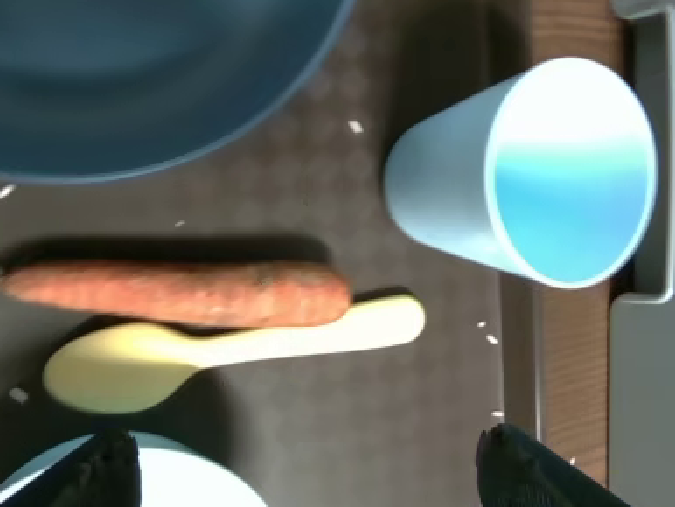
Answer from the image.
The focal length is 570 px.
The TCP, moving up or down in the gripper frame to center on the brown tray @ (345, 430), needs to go 11.3 cm down.
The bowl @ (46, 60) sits 16.8 cm from the gripper's fingertips.
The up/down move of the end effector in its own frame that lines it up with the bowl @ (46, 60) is 4.7 cm up.
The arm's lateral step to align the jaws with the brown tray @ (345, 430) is 1.8 cm to the right.
